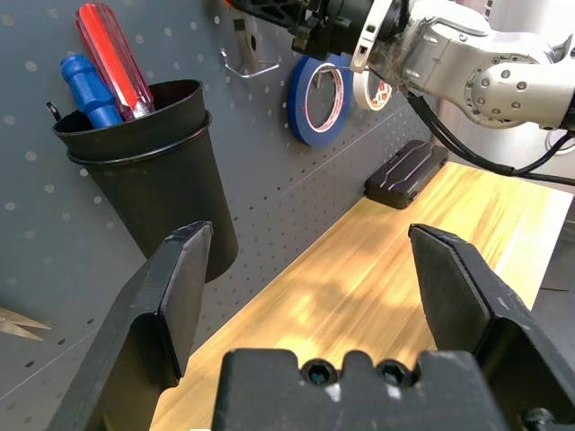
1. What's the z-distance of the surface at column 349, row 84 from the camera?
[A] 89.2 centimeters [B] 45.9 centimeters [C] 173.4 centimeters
[B] 45.9 centimeters
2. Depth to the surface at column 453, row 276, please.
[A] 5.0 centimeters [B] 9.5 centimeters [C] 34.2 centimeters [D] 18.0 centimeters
[B] 9.5 centimeters
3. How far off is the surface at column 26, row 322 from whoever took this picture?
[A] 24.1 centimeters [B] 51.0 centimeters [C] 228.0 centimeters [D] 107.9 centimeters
[A] 24.1 centimeters
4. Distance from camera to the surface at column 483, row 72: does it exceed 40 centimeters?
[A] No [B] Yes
[A] No
